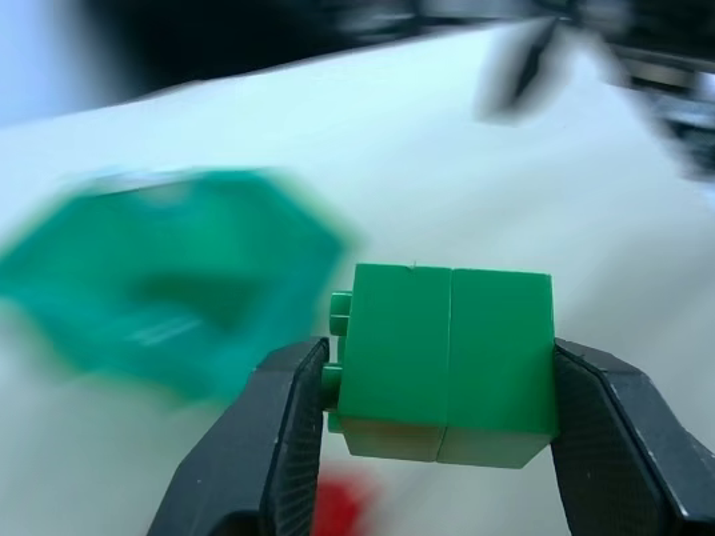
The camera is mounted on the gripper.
Q: Determine the physical width of the green block @ column 503, row 420.
A: 19 mm.
Q: Quick question, how long is the green block @ column 503, row 420?
A: 39 mm.
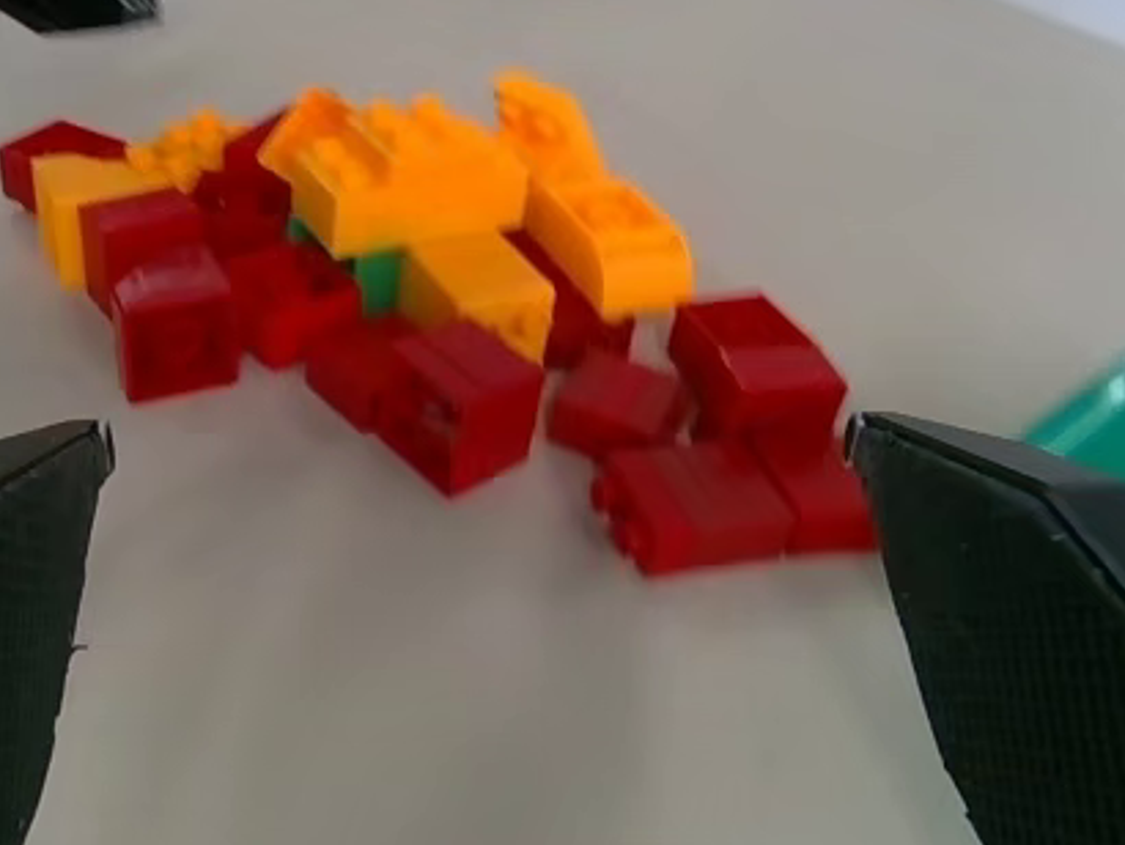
Q: Determine the physical width of the block @ column 684, row 506.
A: 43 mm.
